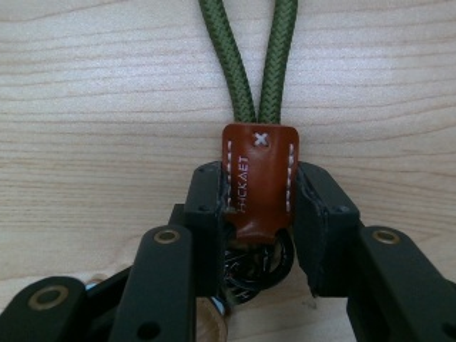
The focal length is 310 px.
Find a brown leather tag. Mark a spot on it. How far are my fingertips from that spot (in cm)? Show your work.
Where the fingertips would meet: pixel (257, 188), depth: about 11.2 cm
Brown leather tag: pixel (260, 160), depth: about 8.2 cm
Ahead = object depth - fingertip depth = 8.2 - 11.2 = -3.0 cm
Right of the fingertips: about -0.2 cm
Down from the fingertips: about -0.9 cm
Total distance = sqrt(ahead^2 + right^2 + down^2) = sqrt((-3.0)^2 + (-0.2)^2 + (-0.9)^2) = 3.1 cm
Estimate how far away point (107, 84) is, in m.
0.106
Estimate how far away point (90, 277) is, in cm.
11.5
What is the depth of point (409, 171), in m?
0.109
